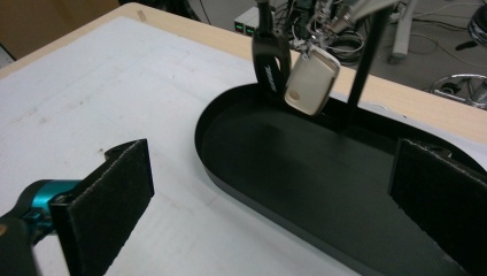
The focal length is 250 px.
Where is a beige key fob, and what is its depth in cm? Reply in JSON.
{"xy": [311, 79], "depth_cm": 22.0}
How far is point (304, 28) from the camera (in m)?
1.508
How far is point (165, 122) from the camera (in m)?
0.335
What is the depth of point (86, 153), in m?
0.313
